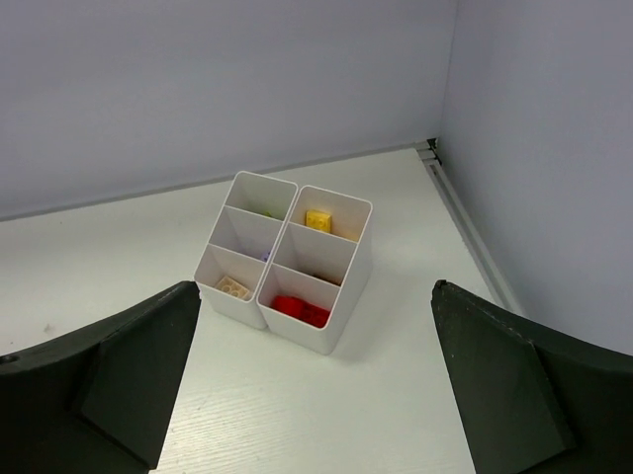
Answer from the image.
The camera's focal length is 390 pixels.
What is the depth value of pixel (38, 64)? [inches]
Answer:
approximately 21.9 inches
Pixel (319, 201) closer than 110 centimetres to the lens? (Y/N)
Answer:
Y
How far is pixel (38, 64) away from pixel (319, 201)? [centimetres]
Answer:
approximately 46.0 centimetres
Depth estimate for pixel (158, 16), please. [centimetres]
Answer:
approximately 53.0 centimetres
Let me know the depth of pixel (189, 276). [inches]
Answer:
approximately 22.9 inches
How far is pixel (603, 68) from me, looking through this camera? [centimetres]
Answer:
approximately 32.8 centimetres
